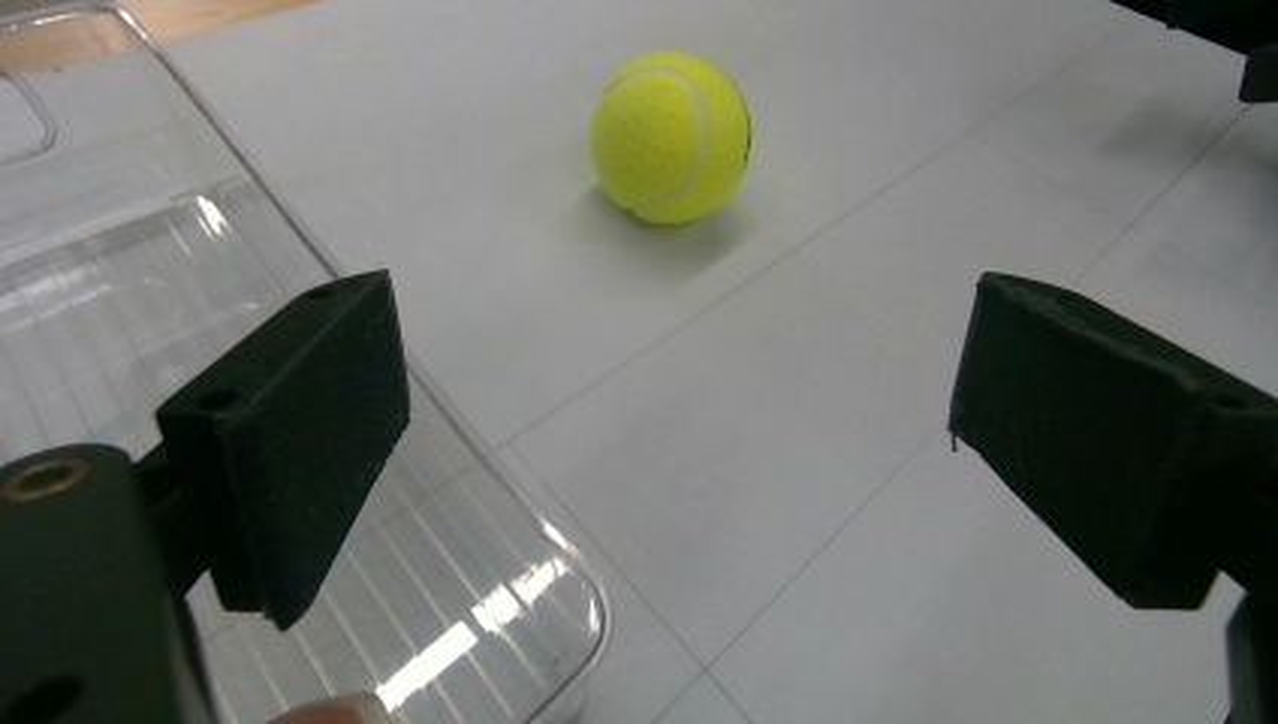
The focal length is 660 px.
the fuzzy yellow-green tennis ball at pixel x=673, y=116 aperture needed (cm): 6
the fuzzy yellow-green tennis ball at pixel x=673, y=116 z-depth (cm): 24
